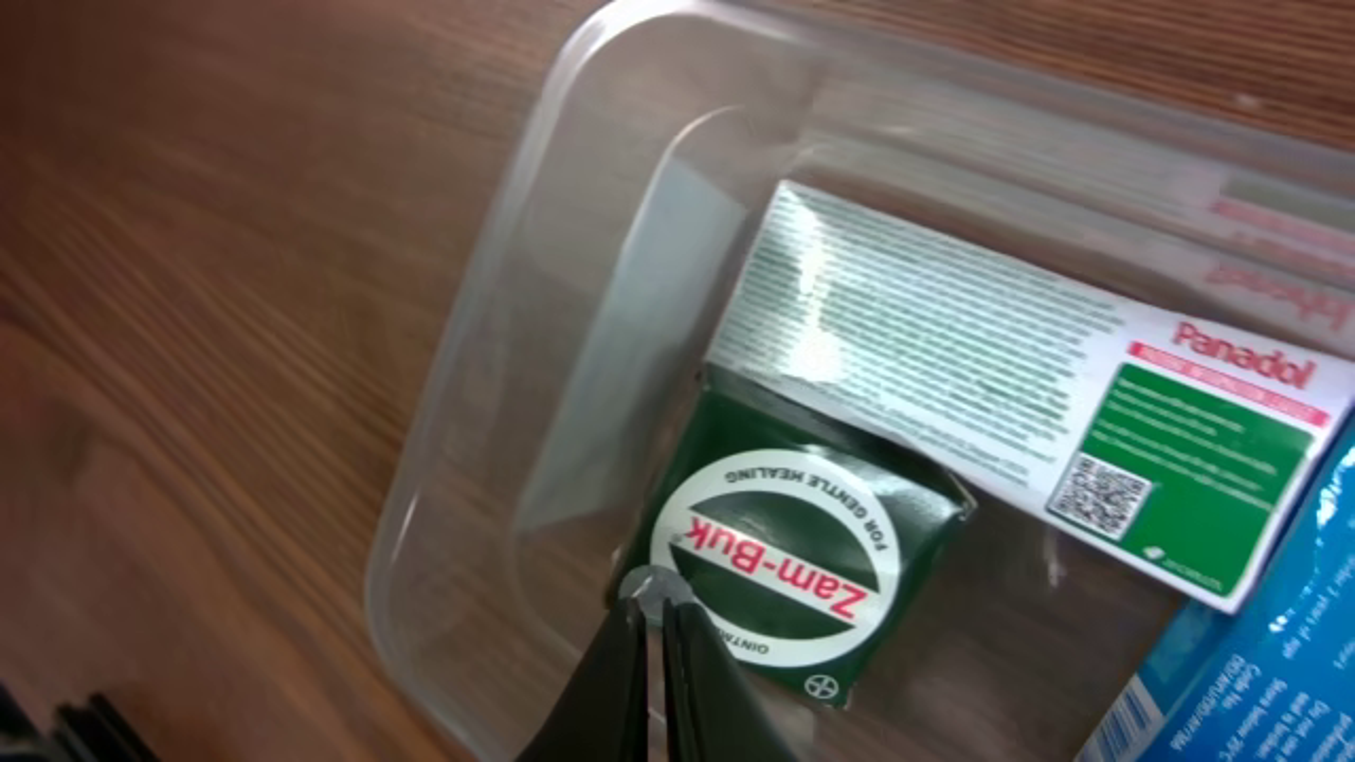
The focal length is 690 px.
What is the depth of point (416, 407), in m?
0.261
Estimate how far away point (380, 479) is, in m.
0.269
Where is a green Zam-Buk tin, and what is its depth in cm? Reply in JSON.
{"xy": [801, 515], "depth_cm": 16.2}
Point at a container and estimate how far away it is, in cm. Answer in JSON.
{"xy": [712, 98], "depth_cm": 21.1}
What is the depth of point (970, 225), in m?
0.181
